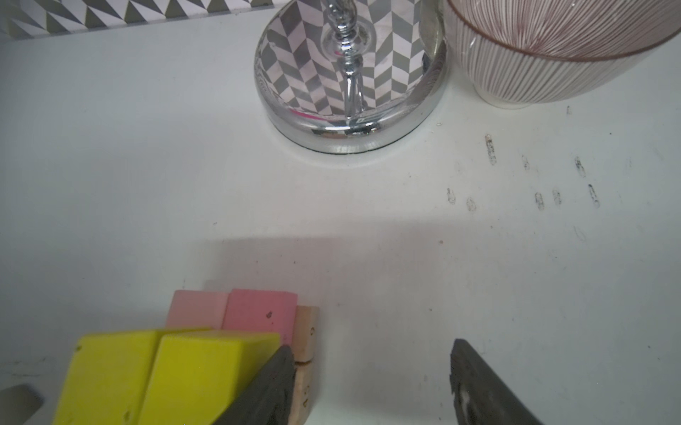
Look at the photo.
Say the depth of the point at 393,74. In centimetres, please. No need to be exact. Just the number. 16
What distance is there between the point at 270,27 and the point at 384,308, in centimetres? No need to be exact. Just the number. 22
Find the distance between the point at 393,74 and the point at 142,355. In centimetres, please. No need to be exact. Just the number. 19
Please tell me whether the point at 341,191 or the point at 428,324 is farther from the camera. point at 341,191
